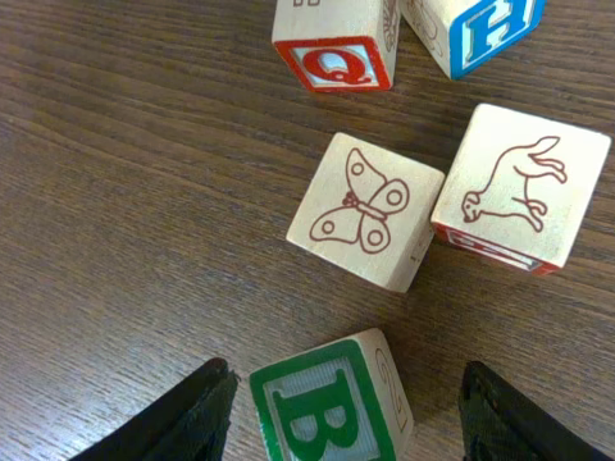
To the gripper's fingertips, which is closer: the beige block at (335, 33) or the green-faced block at (335, 411)?
=> The green-faced block
Say whether the beige block at (335, 33) appears up or down from the butterfly drawing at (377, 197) in the image.
=> Up
Which horizontal direction, as seen in the wrist camera image, should the pale block at (522, 178) be moved so it's aligned with the gripper?
=> Left
